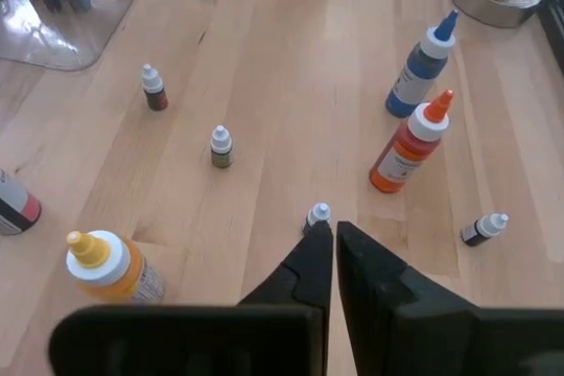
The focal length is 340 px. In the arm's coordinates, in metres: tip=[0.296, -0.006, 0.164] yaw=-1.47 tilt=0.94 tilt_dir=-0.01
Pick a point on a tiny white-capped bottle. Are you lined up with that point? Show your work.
Tiny white-capped bottle: at (321, 210)
Spot straight below the gripper: (274, 336)
Gap right in the picture ≈ 0.029 m
Gap up in the picture ≈ 0.084 m
Picture right, in the arm's axes = (cos(yaw), sin(yaw)) = (cos(-1.47), sin(-1.47)) = (0.101, -0.995)
Picture up, in the arm's axes = (-sin(yaw), cos(yaw)) = (0.995, 0.101)
Move = gap right * picture right + gap up * picture up = 0.029 * (0.101, -0.995) + 0.084 * (0.995, 0.101) = (0.087, -0.020) m
New position = tip + move = (0.296, -0.006) + (0.087, -0.020) = (0.383, -0.026) m
Length of the move = sqrt(0.087^2 + (-0.020)^2) = 0.089 m
Lined up (within 0.02 m)? 0.089 >= 0.02, so no
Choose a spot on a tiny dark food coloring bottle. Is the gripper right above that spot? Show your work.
Tiny dark food coloring bottle: at (488, 226)
Spot straight below the gripper: (274, 336)
Gap right in the picture ≈ 0.175 m
Gap up in the picture ≈ 0.085 m
Picture right, in the arm's axes = (cos(yaw), sin(yaw)) = (cos(-1.47), sin(-1.47)) = (0.101, -0.995)
Picture up, in the arm's axes = (-sin(yaw), cos(yaw)) = (0.995, 0.101)
Move = gap right * picture right + gap up * picture up = 0.175 * (0.101, -0.995) + 0.085 * (0.995, 0.101) = (0.102, -0.166) m
New position = tip + move = (0.296, -0.006) + (0.102, -0.166) = (0.398, -0.172) m
Length of the move = sqrt(0.102^2 + (-0.166)^2) = 0.195 m
Lined up (within 0.02 m)? 0.195 >= 0.02, so no
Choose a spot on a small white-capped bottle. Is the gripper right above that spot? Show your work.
Small white-capped bottle: at (220, 139)
Spot straight below the gripper: (274, 336)
Gap right in the picture ≈ -0.055 m
Gap up in the picture ≈ 0.145 m
Picture right, in the arm's axes = (cos(yaw), sin(yaw)) = (cos(-1.47), sin(-1.47)) = (0.101, -0.995)
Picture up, in the arm's axes = (-sin(yaw), cos(yaw)) = (0.995, 0.101)
Move = gap right * picture right + gap up * picture up = -0.055 * (0.101, -0.995) + 0.145 * (0.995, 0.101) = (0.139, 0.069) m
New position = tip + move = (0.296, -0.006) + (0.139, 0.069) = (0.435, 0.063) m
Length of the move = sqrt(0.139^2 + 0.069^2) = 0.155 m
Lined up (within 0.02 m)? 0.155 >= 0.02, so no
